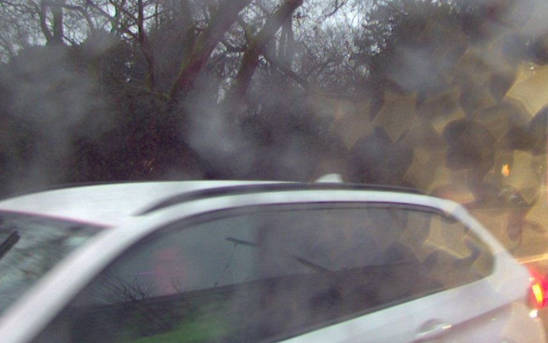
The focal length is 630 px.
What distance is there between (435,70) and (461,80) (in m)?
1.53

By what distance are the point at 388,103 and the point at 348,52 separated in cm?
797

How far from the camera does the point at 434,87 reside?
1468 centimetres

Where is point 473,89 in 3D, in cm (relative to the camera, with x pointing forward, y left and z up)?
(1617, -496, 196)

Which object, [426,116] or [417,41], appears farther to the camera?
[417,41]

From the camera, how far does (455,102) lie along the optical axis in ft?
49.1

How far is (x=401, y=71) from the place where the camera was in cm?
1587

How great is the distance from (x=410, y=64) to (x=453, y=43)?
1.90 m

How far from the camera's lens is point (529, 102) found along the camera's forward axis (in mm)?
18729

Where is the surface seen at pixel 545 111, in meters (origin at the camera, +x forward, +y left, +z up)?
(18.73, -7.76, 1.68)

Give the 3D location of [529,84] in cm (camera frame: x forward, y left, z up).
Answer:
(2113, -825, 273)

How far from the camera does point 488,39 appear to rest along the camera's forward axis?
601 inches

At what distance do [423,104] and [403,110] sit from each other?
60 cm

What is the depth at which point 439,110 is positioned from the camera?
14757 mm

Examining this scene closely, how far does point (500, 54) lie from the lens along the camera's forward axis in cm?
1576

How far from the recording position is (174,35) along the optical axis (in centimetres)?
1069

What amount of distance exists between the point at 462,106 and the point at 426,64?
1.26 metres

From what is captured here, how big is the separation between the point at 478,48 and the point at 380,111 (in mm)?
2936

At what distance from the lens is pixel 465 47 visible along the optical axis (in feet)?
52.7
